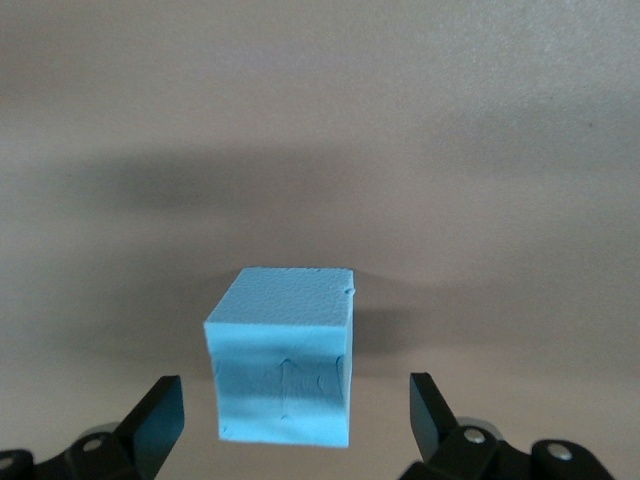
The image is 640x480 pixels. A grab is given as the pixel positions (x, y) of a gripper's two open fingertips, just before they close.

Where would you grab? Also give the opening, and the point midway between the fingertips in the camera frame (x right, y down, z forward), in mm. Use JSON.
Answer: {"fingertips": [[204, 350], [384, 338]], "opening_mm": 84, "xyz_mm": [-14, 47, 176]}

